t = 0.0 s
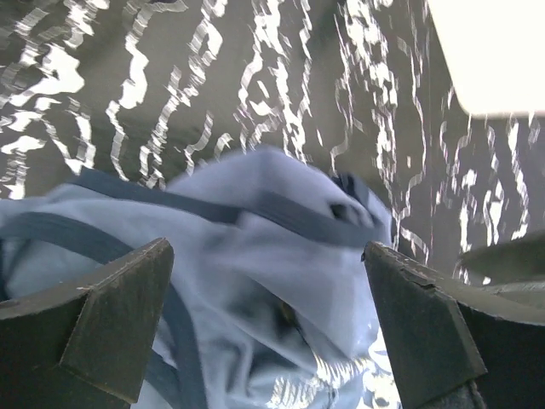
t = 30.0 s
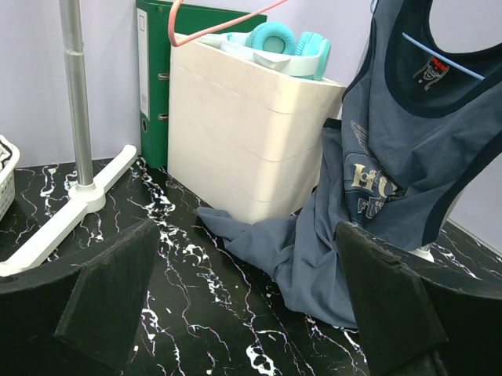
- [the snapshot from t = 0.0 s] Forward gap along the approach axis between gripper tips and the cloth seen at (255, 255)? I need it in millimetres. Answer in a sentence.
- The remaining forward travel before the fingers are even with the cloth seen at (255, 255) is 20 millimetres.
